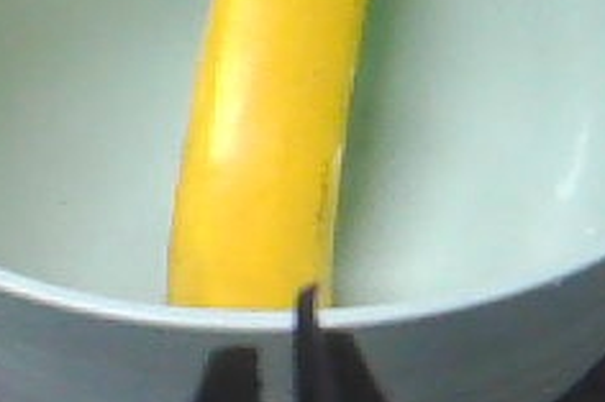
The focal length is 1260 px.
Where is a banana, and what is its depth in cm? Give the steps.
Pixel: (257, 193)
Edge pixels: (211, 9), (363, 30)
Apparent size = √((363 − 211)² + (30 − 9)²) = 153 px
Actual size ≈ 3.8 cm
Depth = focal length × actual size ÷ apparent size = 1260 × 3.8 ÷ 153 = 31.3 cm
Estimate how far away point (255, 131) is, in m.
0.292
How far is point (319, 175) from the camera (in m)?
0.294
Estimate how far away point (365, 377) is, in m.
0.104
